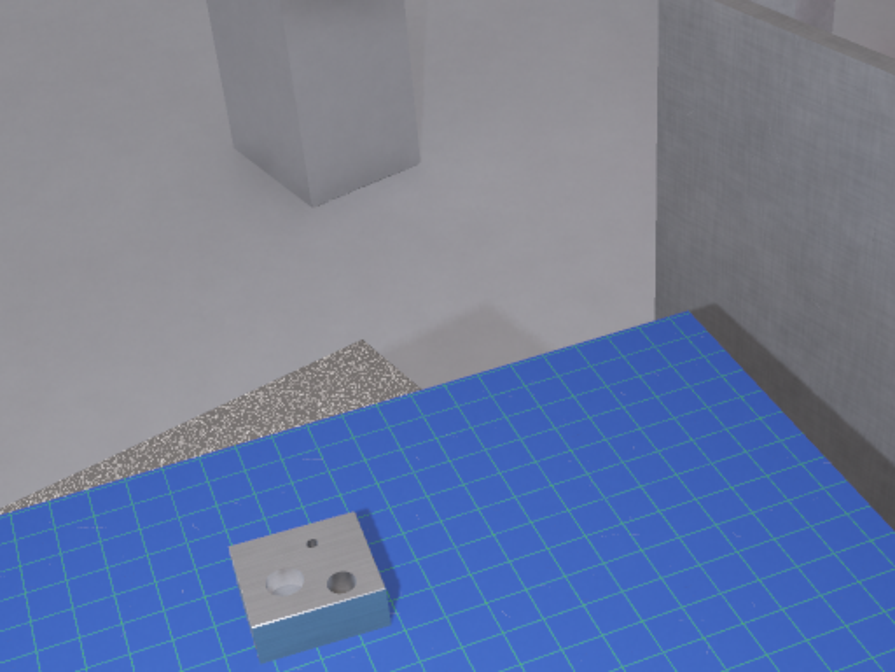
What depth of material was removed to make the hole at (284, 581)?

about 1.5 centimeters

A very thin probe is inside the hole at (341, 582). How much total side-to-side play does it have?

about 1.9 centimeters

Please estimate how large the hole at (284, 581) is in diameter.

about 2.5 centimeters

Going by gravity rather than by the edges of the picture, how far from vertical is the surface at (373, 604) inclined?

about 0°

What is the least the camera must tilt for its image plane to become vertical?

about 36°

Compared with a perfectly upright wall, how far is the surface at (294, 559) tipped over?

about 89°

